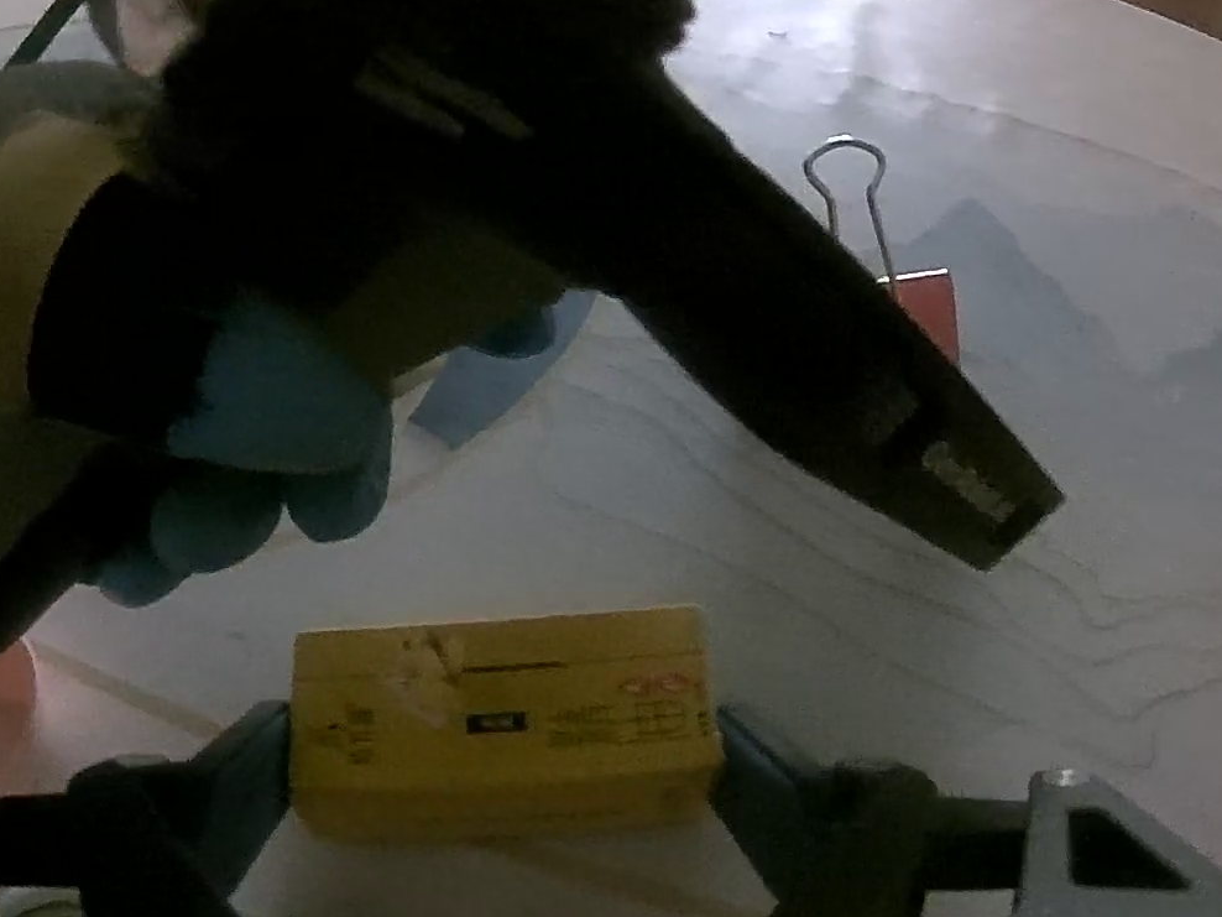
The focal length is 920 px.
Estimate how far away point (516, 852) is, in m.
0.149
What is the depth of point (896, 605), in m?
0.168
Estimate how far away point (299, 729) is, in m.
0.122
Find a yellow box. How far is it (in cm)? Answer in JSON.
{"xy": [549, 724], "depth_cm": 12.0}
